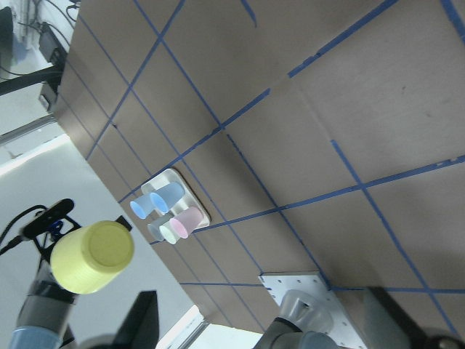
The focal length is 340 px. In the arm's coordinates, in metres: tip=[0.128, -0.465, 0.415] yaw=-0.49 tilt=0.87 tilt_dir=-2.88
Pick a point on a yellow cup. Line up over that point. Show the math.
Yellow cup: at (89, 256)
Spot straight below the gripper: right of the image
Offset right in the image ≈ -0.266 m
Offset up in the image ≈ -0.190 m
Image right, in the arm's axes = (cos(yaw), sin(yaw)) = (cos(-0.49), sin(-0.49)) = (0.882, -0.471)
Image up, in the arm's axes = (-sin(yaw), cos(yaw)) = (0.471, 0.882)
Move = offset right × image right + offset up × image up = -0.266 × (0.882, -0.471) + (-0.190) × (0.471, 0.882) = (-0.324, -0.042) m
New position = tip + move = (0.128, -0.465) + (-0.324, -0.042) = (-0.196, -0.507) m
Distance to move = √((-0.324)² + (-0.042)²) = 0.327 m
Lined up before the move (within 0.02 m)? 0.327 ≥ 0.02, so no
